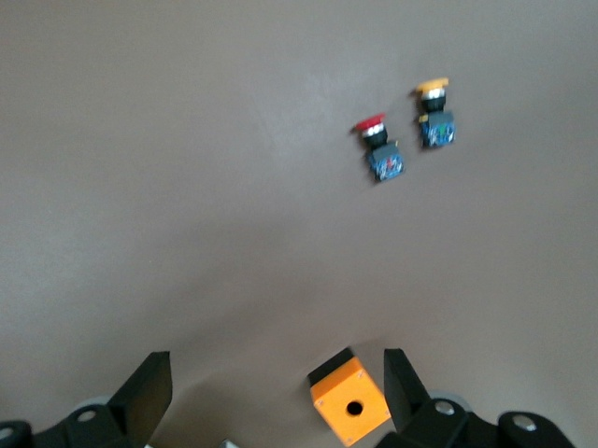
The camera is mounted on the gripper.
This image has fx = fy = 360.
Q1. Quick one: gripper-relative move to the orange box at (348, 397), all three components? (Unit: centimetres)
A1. right: 7 centimetres, down: 18 centimetres, forward: 26 centimetres

